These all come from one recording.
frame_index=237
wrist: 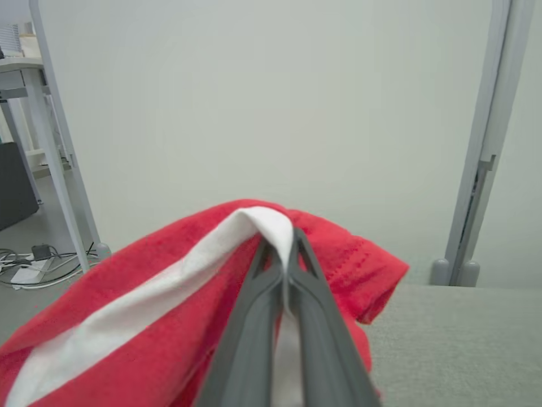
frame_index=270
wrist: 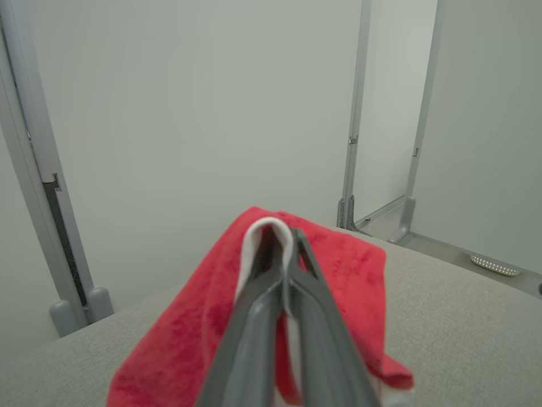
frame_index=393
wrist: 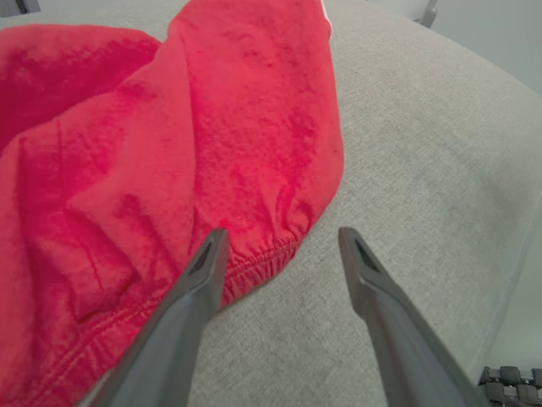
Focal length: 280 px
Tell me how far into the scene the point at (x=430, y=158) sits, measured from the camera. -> approximately 0.223 metres
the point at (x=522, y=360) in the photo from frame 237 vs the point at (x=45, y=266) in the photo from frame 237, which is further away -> the point at (x=45, y=266) in the photo from frame 237
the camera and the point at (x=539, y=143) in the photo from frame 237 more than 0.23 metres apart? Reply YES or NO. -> YES
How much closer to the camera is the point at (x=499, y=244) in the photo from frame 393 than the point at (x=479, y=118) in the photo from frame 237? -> 0.374 metres
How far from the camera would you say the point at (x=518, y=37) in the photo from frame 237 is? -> approximately 0.487 metres
